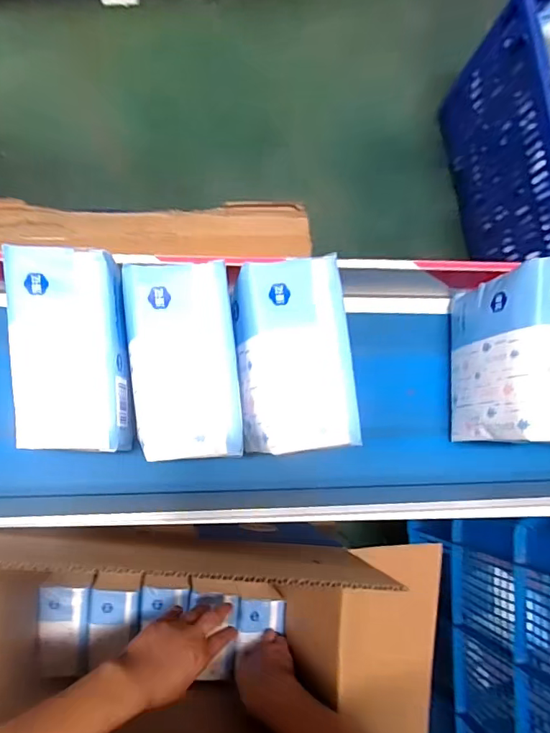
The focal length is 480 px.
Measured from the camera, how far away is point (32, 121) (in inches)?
44.01

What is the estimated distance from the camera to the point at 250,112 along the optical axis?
1213 millimetres

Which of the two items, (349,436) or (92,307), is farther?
(349,436)

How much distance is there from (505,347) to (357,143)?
104.6cm

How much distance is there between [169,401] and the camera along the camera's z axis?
29.2 centimetres

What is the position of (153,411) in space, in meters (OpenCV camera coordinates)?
(-0.078, 0.031, 0.291)

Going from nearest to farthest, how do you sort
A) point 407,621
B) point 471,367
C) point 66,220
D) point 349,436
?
point 349,436 < point 471,367 < point 407,621 < point 66,220

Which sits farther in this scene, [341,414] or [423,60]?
[423,60]

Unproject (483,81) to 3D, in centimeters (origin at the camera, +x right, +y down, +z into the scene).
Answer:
(41.4, -56.1, 123.6)

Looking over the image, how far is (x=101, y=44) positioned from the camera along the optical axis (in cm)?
123.4

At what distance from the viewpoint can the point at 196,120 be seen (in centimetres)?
119.7

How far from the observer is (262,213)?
0.780m

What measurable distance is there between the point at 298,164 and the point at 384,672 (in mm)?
1140

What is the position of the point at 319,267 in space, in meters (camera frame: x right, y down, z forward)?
(0.023, -0.054, 0.322)

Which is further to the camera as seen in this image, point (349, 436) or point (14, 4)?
point (14, 4)

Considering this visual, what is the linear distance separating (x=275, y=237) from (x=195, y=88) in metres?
0.624

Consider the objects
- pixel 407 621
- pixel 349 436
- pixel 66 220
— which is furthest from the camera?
pixel 66 220

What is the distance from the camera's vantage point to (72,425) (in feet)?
0.903

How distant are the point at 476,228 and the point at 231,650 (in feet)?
3.837

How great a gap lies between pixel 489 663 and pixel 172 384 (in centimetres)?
70.8

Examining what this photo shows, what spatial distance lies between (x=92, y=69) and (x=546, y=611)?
1.355 meters

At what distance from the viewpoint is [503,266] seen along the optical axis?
1.250ft

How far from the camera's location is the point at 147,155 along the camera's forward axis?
1.212 m
